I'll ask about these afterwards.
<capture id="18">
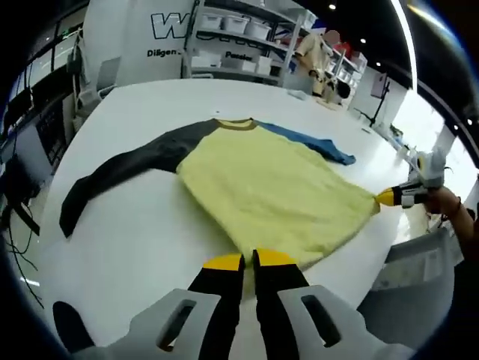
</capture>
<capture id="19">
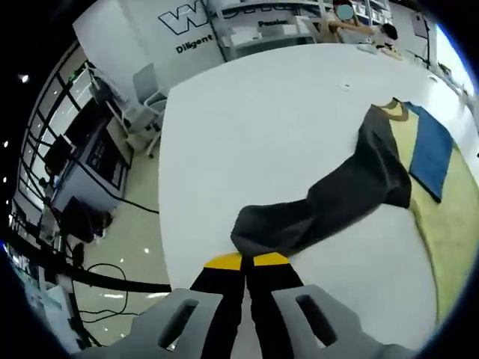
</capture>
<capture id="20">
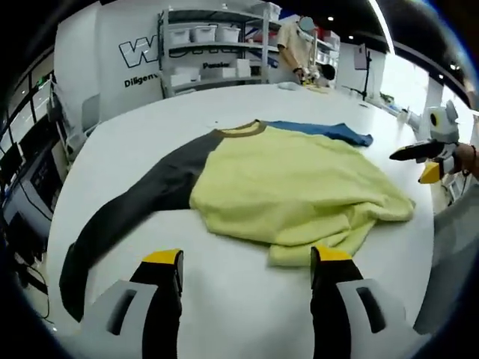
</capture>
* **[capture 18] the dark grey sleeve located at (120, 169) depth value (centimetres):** 21.0
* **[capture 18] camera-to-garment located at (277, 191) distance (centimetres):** 24.6
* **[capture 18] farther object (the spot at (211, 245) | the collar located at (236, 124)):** collar located at (236, 124)
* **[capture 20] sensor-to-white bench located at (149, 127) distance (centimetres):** 41.7
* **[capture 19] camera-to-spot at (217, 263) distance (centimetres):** 9.1
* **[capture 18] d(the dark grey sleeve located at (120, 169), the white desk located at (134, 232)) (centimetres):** 12.3
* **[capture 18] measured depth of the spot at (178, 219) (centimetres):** 19.2
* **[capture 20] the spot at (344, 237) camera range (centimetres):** 15.3
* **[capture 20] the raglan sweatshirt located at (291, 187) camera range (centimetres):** 21.4
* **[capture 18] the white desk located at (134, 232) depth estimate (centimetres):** 16.2
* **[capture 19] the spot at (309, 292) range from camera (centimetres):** 5.5
